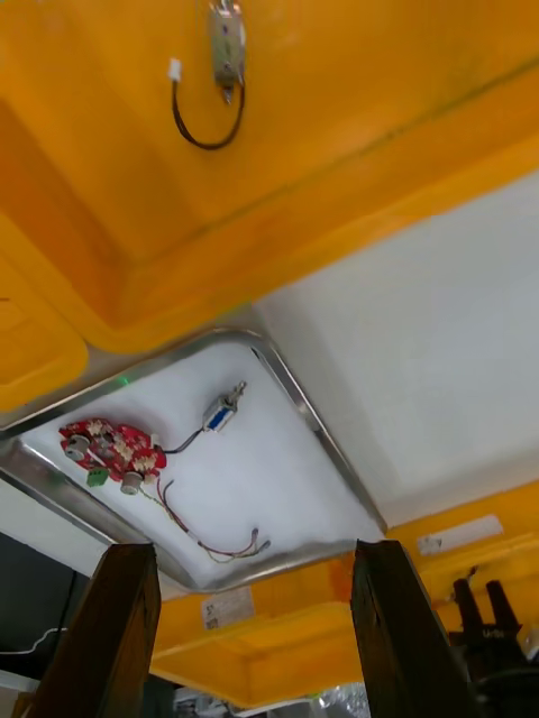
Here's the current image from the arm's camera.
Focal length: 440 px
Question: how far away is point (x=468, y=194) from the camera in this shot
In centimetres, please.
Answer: 20.4 cm.

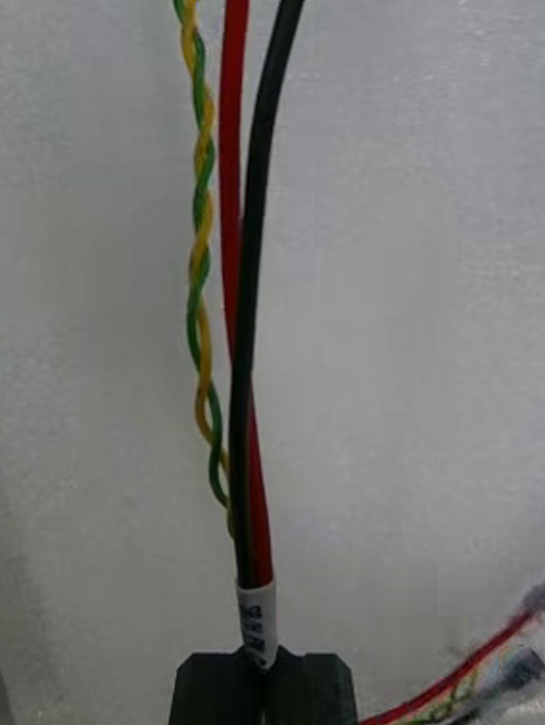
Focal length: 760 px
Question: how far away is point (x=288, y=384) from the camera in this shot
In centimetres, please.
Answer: 13.0 cm.

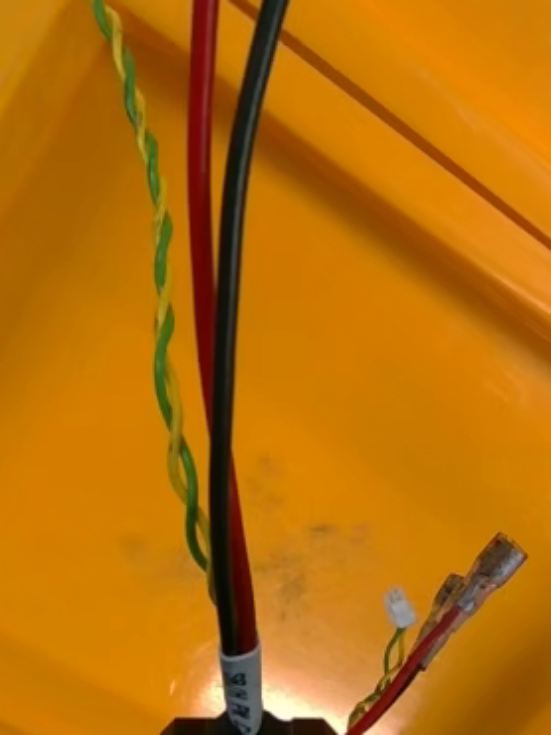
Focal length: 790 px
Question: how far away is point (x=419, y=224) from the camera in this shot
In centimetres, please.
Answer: 20.6 cm.

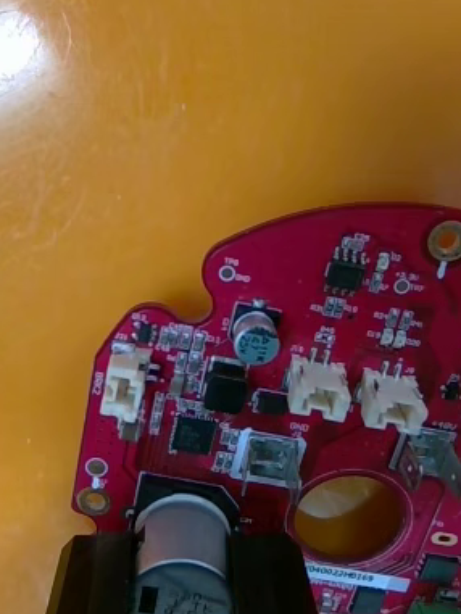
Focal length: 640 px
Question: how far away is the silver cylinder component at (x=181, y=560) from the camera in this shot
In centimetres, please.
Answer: 9.4 cm.

